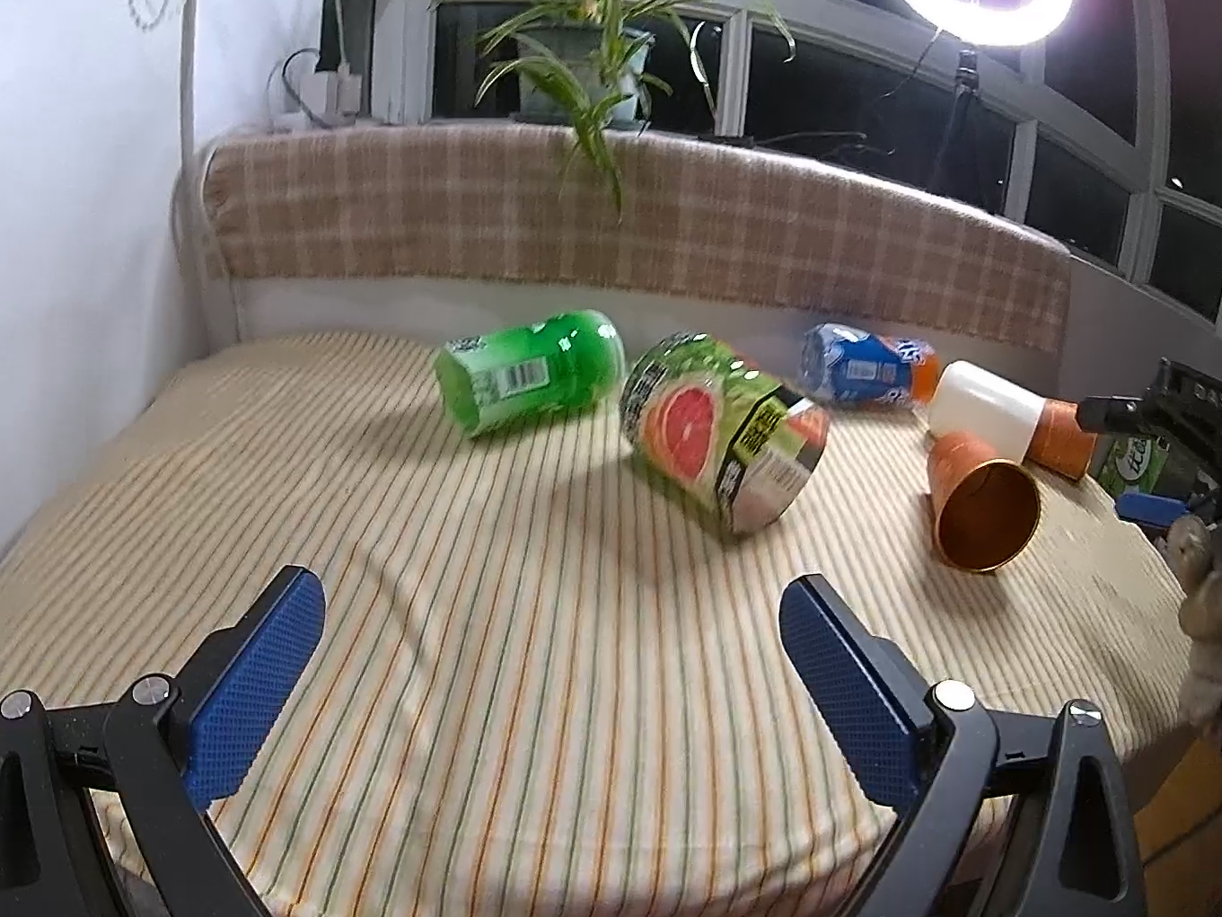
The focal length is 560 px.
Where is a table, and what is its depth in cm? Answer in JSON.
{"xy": [456, 660], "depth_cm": 21.3}
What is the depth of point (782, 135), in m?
1.07
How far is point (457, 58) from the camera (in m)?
1.04
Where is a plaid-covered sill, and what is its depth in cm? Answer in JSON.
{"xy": [636, 220], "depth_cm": 44.1}
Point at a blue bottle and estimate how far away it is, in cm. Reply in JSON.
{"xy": [865, 368], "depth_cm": 40.7}
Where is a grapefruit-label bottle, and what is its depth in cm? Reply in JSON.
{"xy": [725, 431], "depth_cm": 26.3}
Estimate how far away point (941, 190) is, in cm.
107.9
